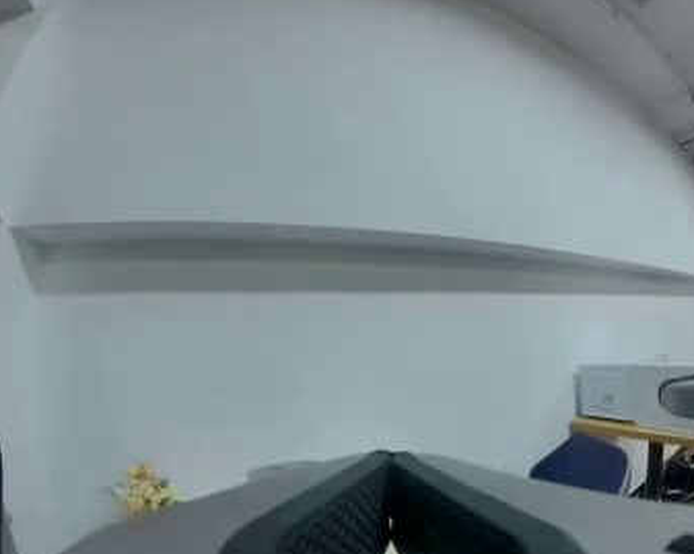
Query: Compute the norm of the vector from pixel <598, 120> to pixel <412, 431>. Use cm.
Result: 204.8cm.
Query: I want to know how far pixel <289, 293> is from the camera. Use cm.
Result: 91.1cm.
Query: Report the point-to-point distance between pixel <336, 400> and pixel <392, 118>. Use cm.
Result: 90.9cm.
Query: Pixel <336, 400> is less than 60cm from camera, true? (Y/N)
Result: N.
